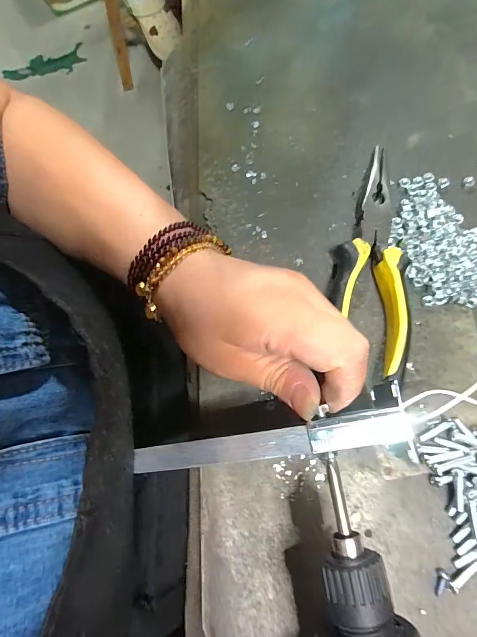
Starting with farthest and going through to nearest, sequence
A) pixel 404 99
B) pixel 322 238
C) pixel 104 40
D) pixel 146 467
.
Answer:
1. pixel 104 40
2. pixel 404 99
3. pixel 322 238
4. pixel 146 467

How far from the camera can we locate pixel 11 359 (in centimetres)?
16.0

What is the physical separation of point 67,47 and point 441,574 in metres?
1.816

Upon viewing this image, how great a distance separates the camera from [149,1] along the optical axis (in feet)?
3.341

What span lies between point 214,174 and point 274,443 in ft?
0.692

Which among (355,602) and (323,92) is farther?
(323,92)

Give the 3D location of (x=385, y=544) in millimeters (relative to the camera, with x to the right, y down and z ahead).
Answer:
(89, 136, 223)

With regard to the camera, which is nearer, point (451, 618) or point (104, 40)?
point (451, 618)

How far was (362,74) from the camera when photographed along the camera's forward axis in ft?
1.033

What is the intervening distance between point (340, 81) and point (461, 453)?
0.299 metres

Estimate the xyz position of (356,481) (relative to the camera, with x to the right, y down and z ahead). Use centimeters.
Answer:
(7.4, 10.2, 23.3)

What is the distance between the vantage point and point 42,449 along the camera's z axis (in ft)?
0.543

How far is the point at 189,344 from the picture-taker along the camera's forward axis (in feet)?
0.630

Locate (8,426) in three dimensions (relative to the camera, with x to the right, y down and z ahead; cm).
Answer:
(-9.7, 4.5, 15.7)

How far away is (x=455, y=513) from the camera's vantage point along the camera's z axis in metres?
0.224

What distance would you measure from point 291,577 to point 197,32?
0.436 m

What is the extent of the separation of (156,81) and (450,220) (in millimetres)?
1307

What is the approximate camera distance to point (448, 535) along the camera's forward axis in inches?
8.80

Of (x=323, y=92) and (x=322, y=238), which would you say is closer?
(x=322, y=238)

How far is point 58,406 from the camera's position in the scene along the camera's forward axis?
6.85 inches

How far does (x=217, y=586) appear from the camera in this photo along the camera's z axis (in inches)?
8.61

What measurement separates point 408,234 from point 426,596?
0.231m

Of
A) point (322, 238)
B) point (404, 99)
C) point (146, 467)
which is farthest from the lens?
point (404, 99)
